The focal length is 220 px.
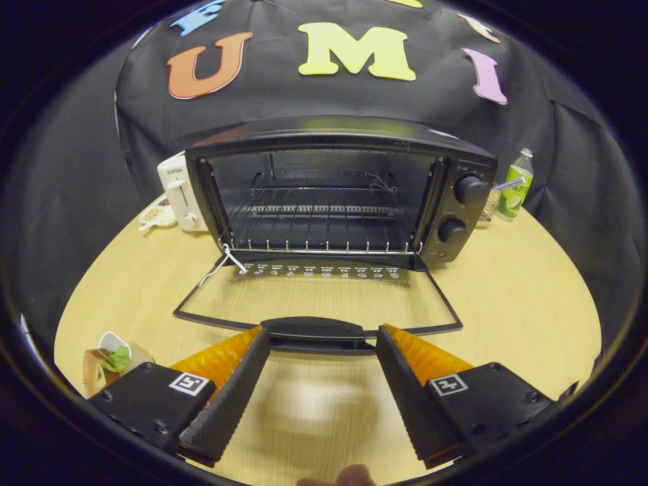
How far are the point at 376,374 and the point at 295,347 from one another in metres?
0.098

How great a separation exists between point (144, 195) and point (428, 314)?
0.936 metres

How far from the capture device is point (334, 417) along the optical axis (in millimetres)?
136

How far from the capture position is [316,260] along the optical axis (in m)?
0.315

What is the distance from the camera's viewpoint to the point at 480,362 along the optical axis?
0.554ft

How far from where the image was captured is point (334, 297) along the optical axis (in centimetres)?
26.1

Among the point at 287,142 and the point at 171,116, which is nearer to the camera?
the point at 287,142

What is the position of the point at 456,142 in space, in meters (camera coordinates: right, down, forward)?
(0.144, -0.128, 0.185)

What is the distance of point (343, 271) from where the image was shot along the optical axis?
296 millimetres

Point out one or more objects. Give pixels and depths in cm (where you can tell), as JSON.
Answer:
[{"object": "green-labelled bottle", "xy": [516, 183]}, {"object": "round wooden table", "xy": [514, 296]}, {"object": "wire rack", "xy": [320, 232]}, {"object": "food", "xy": [106, 364]}, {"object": "black toaster oven", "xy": [337, 193]}, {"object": "small plate", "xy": [156, 214], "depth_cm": 40.4}]

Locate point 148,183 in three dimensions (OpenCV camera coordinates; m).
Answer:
(-0.634, -0.254, 0.583)

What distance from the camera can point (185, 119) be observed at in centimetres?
47.5

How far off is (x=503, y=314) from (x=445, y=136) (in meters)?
0.283

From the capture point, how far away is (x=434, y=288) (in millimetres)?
265

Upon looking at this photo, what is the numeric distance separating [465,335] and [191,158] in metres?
0.380

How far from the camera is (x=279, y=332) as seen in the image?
0.468 ft

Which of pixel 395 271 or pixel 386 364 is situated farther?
pixel 395 271

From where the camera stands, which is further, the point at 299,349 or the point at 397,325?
the point at 397,325
